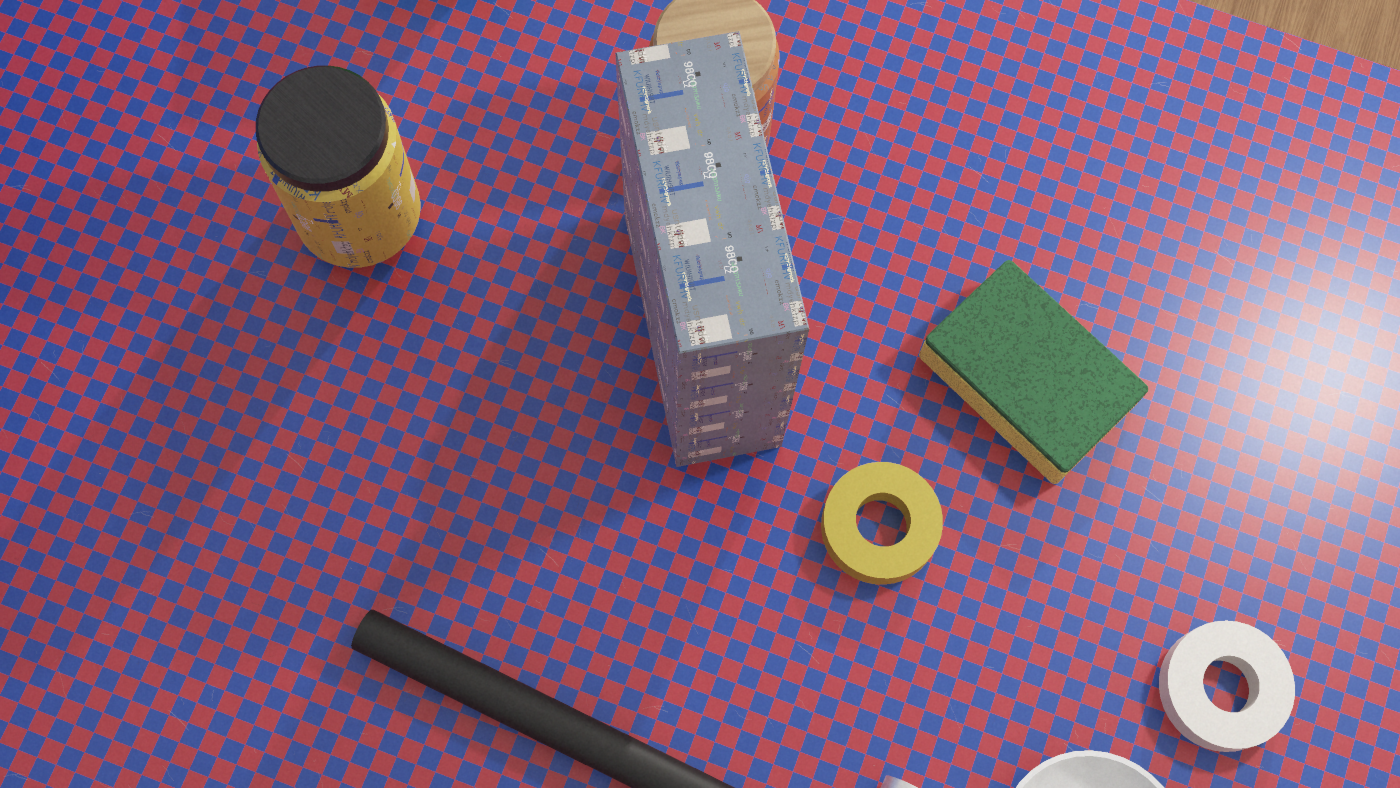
From the lens, the box located at 709,247 is about 84.7 centimetres away.
From the lens, pixel 387,208 is about 100.9 centimetres away.
From the lens, the jar located at 338,165 is about 95.2 centimetres away.
From the lens, pixel 756,253 is about 84.7 centimetres away.
From the lens, pixel 887,475 is about 101.7 centimetres away.
